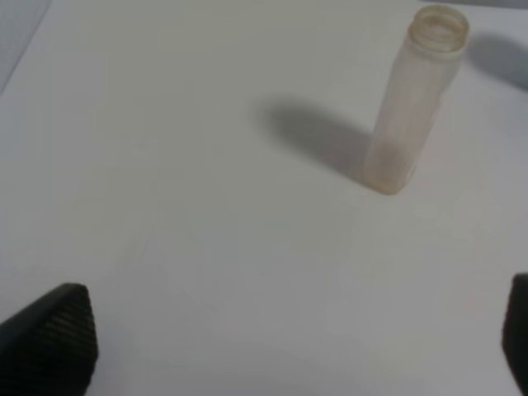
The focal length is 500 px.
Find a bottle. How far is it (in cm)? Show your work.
Location: (426, 65)
Opposite edges: (387, 87), (437, 109)
Size in the image = √((437 - 387)² + (109 - 87)²) = 55 px
Real size ≈ 3.8 cm
Depth = focal length × real size / size in the image = 500 × 3.8 / 55 = 34.5 cm
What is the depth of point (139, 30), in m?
0.54
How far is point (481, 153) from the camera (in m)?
0.45
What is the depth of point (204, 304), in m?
0.36
